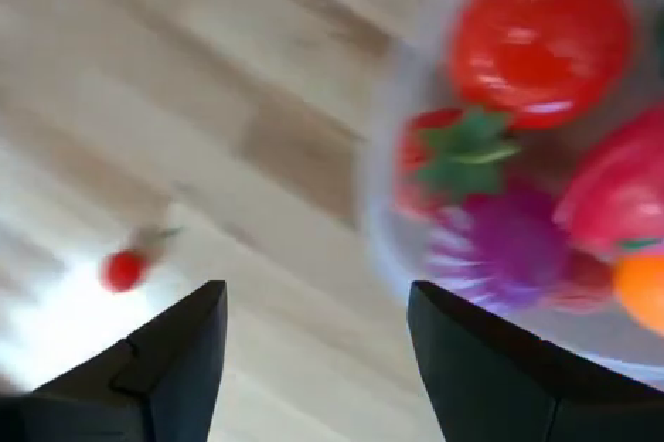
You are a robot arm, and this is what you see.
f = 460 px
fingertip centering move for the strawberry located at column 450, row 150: 0.05 metres right, 0.02 metres up.
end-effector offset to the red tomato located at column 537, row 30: 0.06 metres right, 0.06 metres up, 0.05 metres forward.
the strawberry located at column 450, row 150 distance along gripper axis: 0.07 metres.
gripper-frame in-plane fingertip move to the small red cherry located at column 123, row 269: 0.10 metres left, 0.06 metres down.
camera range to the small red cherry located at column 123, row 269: 0.27 metres.
